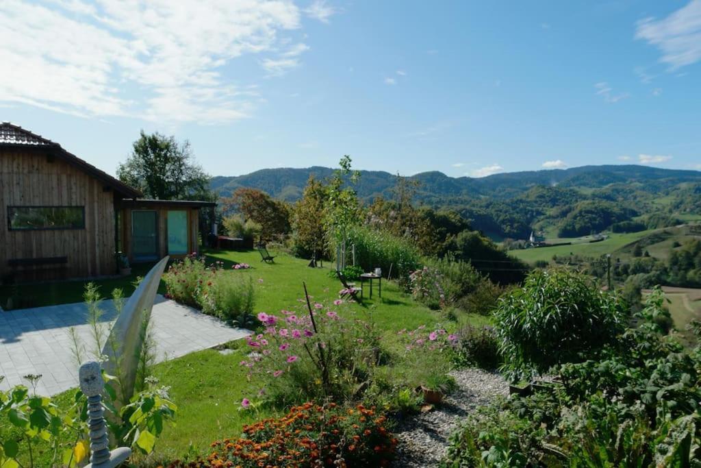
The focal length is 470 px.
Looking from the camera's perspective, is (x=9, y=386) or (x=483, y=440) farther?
(x=9, y=386)

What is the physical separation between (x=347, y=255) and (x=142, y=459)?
1069 centimetres

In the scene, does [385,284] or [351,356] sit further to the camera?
[385,284]

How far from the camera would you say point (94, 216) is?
13.0 meters

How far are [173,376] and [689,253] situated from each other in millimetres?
29083

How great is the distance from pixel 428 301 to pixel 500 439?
748 cm

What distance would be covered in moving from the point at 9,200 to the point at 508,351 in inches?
493

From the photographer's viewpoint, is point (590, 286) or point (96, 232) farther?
point (96, 232)

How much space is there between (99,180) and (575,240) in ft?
147

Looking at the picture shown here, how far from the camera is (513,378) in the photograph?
179 inches

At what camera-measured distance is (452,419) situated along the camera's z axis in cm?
432

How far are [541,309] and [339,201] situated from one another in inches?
382

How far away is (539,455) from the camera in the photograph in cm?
298

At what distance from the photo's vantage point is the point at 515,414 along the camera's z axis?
348 cm

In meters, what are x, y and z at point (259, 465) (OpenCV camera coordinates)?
(-0.58, 1.46, 2.94)

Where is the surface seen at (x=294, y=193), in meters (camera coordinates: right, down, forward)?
(-9.51, -6.80, 78.56)

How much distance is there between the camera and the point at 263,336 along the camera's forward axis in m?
5.76

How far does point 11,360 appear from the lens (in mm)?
6266

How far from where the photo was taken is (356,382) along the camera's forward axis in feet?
15.1

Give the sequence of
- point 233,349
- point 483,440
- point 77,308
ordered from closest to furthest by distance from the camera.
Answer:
point 483,440 < point 233,349 < point 77,308

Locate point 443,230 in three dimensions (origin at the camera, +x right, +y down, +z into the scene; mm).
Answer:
(4611, -170, 23203)

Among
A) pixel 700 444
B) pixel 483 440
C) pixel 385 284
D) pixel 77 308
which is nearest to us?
pixel 700 444

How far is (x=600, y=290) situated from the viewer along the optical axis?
15.6 ft
